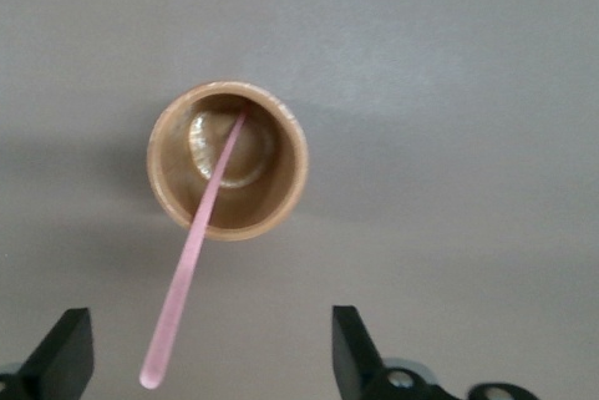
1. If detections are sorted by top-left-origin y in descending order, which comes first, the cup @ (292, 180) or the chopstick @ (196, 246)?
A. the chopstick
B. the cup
A.
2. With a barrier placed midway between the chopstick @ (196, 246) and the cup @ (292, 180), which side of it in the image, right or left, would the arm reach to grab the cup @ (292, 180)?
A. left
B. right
B.
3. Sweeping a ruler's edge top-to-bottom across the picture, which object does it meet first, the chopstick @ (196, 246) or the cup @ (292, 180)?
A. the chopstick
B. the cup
B.
